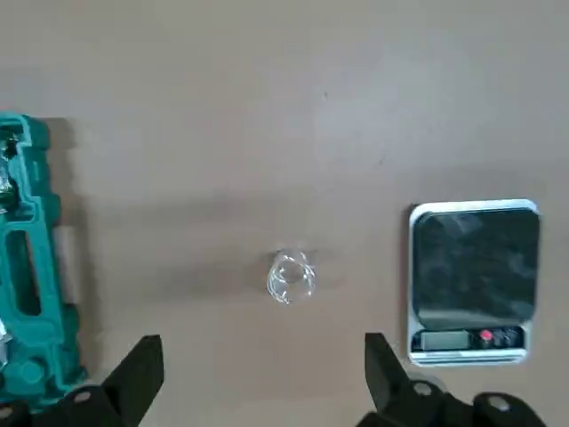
Is the gripper going to be short of the point near (x=291, y=277) even after moving 0.2 m in the direction it points?
Answer: yes
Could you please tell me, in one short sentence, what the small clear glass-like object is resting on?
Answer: The small clear object is resting on a plain beige-grey surface.
what sideways move puts the gripper in line with the scale near (x=473, y=280)? Tell me briefly.
Answer: 0.223 m to the right or so.
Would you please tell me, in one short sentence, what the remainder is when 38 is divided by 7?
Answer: The remainder is 3.
How much reach is still needed along the approach axis to get level with the scale near (x=473, y=280)? Tell me briefly.
Answer: The scale near (x=473, y=280) is 0.233 m ahead.
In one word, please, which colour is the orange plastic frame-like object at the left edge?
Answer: Teal
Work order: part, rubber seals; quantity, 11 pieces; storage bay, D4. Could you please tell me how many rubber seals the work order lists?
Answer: 11 pieces
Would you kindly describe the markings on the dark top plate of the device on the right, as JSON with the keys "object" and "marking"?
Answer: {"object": "dark top plate", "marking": "pale cloudy smudges"}
